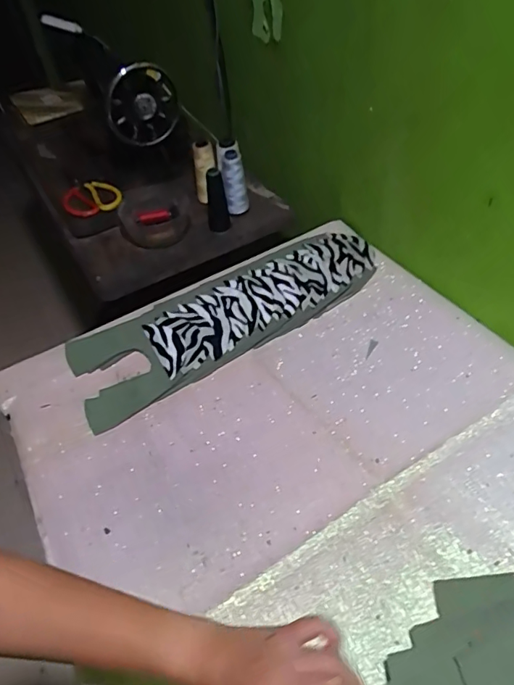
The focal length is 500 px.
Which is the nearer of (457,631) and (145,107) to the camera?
(457,631)

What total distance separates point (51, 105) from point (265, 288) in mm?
874

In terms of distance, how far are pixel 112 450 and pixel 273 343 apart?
0.26m

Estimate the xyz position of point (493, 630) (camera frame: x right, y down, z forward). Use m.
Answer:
(0.202, 0.246, 0.426)

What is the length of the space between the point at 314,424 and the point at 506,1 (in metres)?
0.49

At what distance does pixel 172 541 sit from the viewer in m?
0.52

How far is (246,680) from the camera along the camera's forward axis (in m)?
0.33

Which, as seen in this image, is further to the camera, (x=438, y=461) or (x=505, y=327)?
(x=505, y=327)

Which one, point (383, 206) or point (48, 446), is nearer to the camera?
point (48, 446)

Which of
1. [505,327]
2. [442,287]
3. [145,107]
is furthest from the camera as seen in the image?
[145,107]

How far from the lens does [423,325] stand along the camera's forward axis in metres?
0.70

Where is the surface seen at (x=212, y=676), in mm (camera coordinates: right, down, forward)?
(-31, 232, 345)

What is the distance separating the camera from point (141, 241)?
2.884 feet

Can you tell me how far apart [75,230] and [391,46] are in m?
0.61

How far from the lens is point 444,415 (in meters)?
0.60

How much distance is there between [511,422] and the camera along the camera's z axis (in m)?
0.58

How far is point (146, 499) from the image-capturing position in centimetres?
56.0

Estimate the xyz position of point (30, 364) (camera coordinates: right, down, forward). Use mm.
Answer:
(-314, 31, 690)

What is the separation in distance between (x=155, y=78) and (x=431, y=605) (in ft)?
3.00

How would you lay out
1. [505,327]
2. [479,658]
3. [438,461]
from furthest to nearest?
[505,327] → [438,461] → [479,658]

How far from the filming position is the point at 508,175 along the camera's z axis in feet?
1.87

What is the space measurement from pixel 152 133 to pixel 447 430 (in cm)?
74.4

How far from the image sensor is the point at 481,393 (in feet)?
2.02
